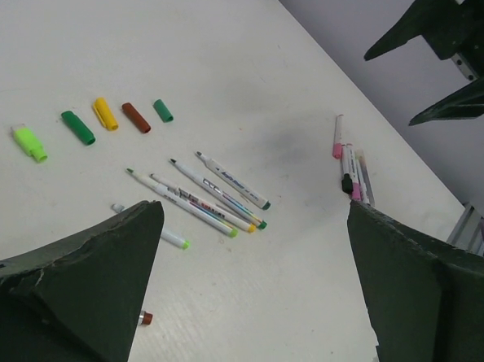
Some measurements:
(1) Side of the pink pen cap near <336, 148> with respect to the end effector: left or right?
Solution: right
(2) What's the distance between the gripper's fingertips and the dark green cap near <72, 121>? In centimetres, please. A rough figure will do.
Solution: 27
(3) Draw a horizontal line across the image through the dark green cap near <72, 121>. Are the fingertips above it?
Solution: no
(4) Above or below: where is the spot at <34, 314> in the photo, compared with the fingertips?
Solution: below
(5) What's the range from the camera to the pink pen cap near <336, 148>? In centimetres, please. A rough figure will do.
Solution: 55
